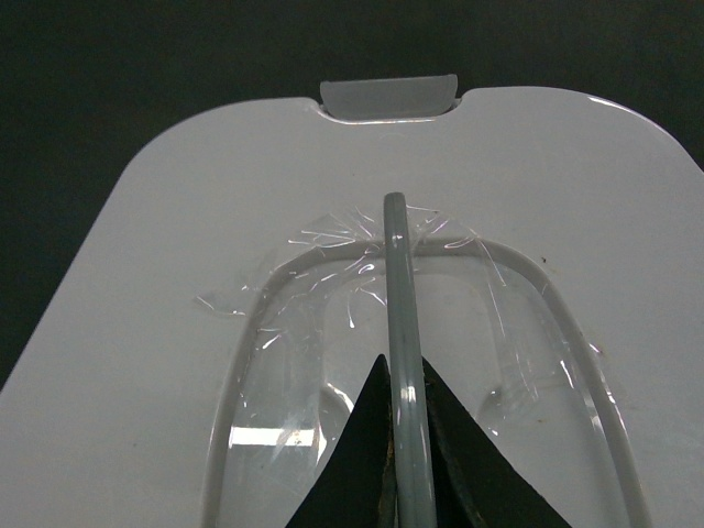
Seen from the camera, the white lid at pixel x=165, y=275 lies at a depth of 0.153 m.
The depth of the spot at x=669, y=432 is 0.109 m.
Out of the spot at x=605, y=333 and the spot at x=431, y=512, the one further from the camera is the spot at x=605, y=333.
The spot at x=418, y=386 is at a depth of 0.078 m.
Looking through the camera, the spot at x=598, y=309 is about 0.132 m away.
